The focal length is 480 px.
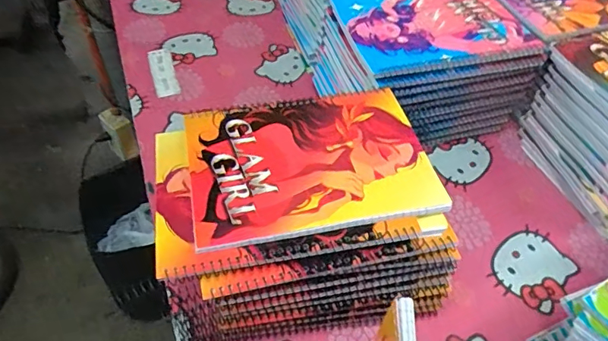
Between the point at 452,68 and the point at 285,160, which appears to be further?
the point at 452,68

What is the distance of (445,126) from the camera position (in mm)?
557

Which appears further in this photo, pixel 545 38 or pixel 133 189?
pixel 133 189

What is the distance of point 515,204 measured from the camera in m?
0.516

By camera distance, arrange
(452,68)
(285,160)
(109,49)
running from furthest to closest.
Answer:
(109,49) → (452,68) → (285,160)

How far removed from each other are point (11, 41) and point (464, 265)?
2095 millimetres

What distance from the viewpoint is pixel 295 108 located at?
443 mm

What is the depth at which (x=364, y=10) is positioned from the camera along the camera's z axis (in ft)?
1.774

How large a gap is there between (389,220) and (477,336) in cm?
15.0

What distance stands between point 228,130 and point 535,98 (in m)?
0.367

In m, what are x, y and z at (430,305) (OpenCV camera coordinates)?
(0.111, 0.119, 0.418)

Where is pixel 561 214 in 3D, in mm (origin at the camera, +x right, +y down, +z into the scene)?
(276, 47, 512)

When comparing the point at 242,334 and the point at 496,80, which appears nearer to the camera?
the point at 242,334

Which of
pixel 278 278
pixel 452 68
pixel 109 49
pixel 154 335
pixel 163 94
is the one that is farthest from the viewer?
pixel 154 335

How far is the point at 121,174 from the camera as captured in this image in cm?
122.4

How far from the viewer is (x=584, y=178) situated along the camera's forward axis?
50.7cm

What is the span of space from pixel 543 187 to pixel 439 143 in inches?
4.89

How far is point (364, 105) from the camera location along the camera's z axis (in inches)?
17.64

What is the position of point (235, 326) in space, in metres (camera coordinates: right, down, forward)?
(-0.056, 0.129, 0.392)

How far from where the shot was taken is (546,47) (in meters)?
0.517

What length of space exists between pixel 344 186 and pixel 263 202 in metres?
0.066

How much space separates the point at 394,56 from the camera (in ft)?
1.630

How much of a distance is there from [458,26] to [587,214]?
0.244 metres
